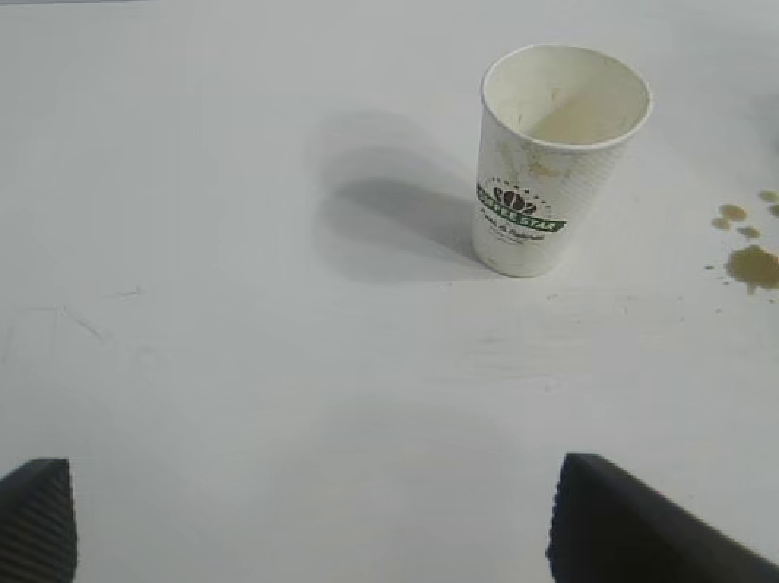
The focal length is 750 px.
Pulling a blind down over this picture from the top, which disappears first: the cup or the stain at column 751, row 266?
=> the cup
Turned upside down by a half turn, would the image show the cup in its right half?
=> no
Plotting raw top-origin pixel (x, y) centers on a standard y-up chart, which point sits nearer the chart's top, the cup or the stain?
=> the stain
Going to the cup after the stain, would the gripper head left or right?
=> left
